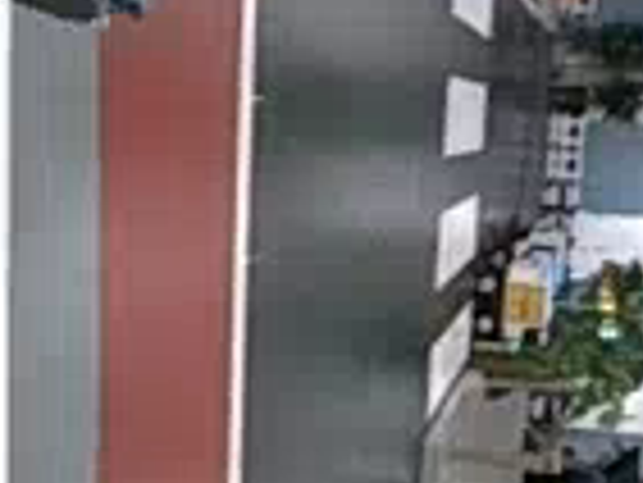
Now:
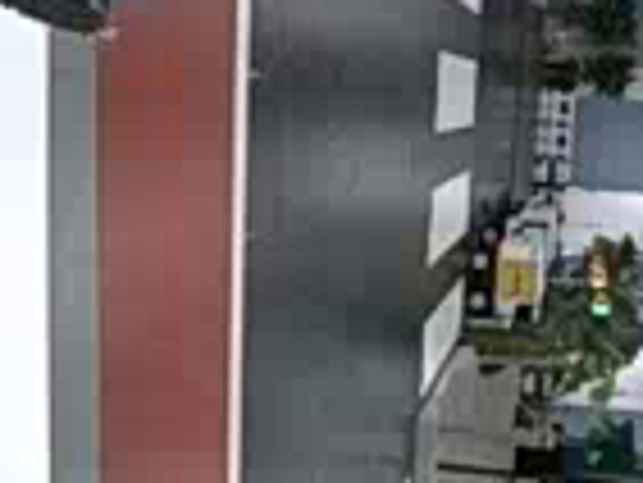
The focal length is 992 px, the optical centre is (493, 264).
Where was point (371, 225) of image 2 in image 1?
[378, 248]
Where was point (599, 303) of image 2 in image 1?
[607, 327]
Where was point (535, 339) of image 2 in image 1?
[542, 363]
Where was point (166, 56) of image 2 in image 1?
[169, 82]
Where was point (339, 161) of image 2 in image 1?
[345, 185]
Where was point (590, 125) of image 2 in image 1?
[600, 149]
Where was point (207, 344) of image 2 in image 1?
[208, 366]
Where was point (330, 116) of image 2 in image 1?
[336, 140]
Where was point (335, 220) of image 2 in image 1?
[340, 244]
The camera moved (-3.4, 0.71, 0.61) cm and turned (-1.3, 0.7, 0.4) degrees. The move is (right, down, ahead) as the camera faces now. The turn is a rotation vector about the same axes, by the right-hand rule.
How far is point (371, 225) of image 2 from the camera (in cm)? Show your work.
In image 1: (378, 248)
Lens distortion: small
Corrected for the turn = (378, 248) rotated by (1.3, -0.7, -0.4) degrees = (365, 226)
Disparity in x = 365 − 371 = -6 px, too small to triangulate
Depth by eye ≈ 506.4 cm
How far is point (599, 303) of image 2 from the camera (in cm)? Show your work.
In image 1: (607, 327)
Lens distortion: small
Corrected for the turn = (607, 327) rotated by (1.3, -0.7, -0.4) degrees = (595, 304)
Disparity in x = 595 − 599 = -4 px, too small to triangulate
Depth by eye ≈ 954.4 cm
